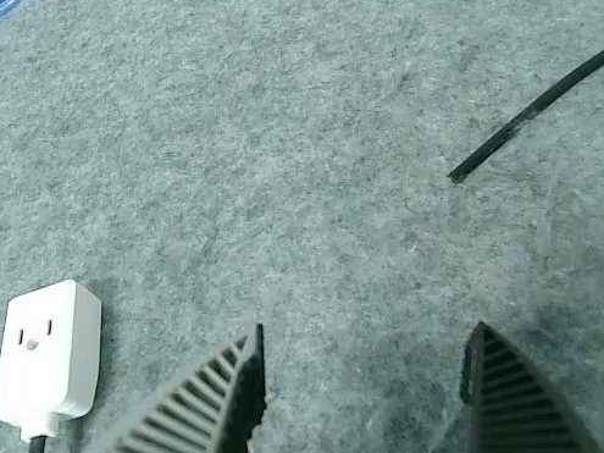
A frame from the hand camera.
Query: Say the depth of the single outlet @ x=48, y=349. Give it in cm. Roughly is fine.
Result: 18 cm
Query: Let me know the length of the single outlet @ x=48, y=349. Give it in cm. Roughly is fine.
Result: 5 cm
